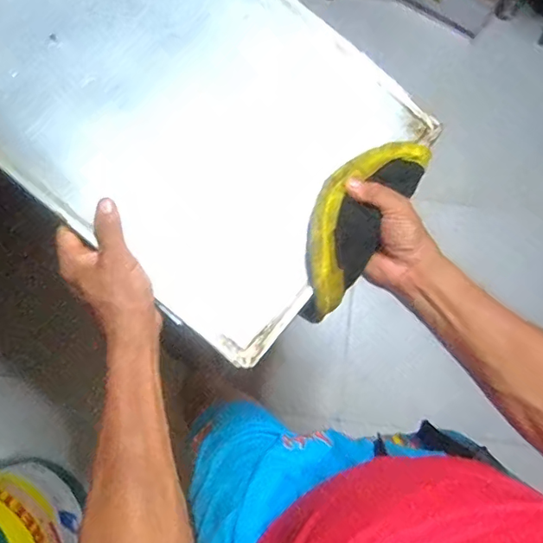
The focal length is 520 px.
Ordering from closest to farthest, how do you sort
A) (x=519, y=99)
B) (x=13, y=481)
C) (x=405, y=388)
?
(x=13, y=481) < (x=405, y=388) < (x=519, y=99)

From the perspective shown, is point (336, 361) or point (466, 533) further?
point (336, 361)

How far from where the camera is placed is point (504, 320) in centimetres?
45.0

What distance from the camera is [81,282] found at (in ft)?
1.45

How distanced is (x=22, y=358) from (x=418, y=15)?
4.790ft

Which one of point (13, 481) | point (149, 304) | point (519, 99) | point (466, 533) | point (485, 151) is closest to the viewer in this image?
point (466, 533)

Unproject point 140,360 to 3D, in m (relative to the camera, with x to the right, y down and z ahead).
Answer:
(-0.106, 0.072, 0.421)

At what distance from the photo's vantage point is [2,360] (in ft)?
4.54

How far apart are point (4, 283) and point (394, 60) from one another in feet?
4.44

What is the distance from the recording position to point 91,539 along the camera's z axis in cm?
33.1

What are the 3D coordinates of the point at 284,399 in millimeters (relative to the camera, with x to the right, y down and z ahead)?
(33, 320, 1293)

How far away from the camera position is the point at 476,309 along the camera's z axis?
18.12 inches

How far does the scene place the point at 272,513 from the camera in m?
0.55

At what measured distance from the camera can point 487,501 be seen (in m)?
0.33

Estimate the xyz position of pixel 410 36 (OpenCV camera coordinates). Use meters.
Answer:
(0.420, -0.710, 1.571)

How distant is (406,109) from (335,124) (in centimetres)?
8.2

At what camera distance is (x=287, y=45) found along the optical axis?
56.4 centimetres

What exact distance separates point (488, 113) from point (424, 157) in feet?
4.48

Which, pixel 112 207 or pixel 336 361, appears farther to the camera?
pixel 336 361

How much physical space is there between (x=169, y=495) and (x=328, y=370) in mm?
939

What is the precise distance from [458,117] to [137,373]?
5.383 ft

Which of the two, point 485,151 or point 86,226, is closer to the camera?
point 86,226

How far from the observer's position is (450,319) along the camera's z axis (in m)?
0.47
